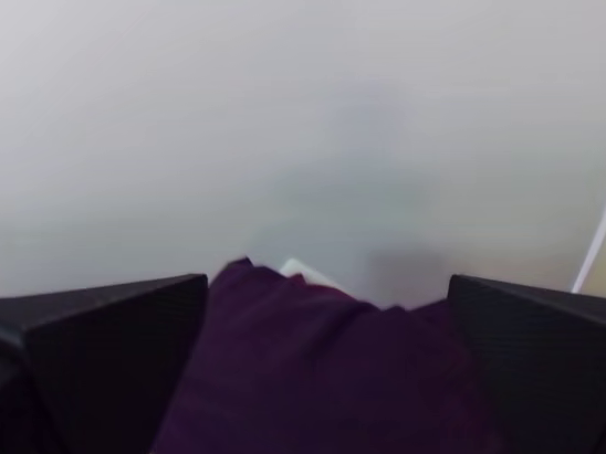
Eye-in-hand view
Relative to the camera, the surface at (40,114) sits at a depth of 13.9 inches.
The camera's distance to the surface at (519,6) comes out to 11.4 inches.
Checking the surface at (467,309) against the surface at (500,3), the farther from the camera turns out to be the surface at (500,3).
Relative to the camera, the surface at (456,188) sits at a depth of 17.1 inches.
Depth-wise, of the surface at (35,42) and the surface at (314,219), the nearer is the surface at (35,42).
